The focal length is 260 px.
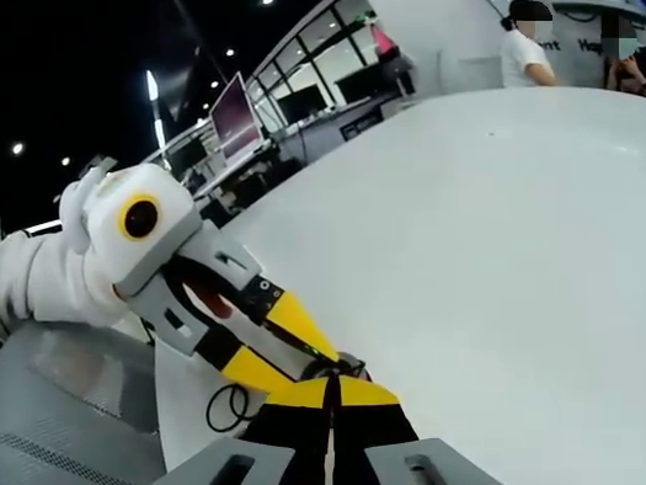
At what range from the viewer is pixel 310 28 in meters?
2.688

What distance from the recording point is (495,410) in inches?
3.30

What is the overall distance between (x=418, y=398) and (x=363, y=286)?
4.21 inches

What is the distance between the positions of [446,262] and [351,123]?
1.970 meters

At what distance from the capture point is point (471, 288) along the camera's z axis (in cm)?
15.1

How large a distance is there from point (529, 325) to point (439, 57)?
2.049 metres

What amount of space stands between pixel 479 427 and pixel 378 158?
18.52 inches

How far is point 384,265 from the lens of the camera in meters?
0.216

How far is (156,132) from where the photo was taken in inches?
136.50

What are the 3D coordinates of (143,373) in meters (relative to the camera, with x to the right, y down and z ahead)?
(-0.253, 0.181, 0.265)

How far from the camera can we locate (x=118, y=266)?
0.115 metres

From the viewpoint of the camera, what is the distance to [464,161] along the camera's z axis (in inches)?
12.02

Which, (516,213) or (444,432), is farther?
(516,213)

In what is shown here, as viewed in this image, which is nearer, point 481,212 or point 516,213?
point 516,213

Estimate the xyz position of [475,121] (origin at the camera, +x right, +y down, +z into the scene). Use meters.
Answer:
(0.317, -0.257, 0.432)

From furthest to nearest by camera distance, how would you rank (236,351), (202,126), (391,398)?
(202,126) > (236,351) > (391,398)

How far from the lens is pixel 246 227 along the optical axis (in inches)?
19.98

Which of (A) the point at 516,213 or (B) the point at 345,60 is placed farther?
(B) the point at 345,60

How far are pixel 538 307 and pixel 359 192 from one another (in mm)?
293

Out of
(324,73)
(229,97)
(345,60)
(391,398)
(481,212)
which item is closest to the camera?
(391,398)

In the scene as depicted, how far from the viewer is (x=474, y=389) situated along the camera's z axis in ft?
0.325

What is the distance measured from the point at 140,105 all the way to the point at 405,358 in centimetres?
406.5

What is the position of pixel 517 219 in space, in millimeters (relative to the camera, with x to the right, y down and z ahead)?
(165, -21, 175)
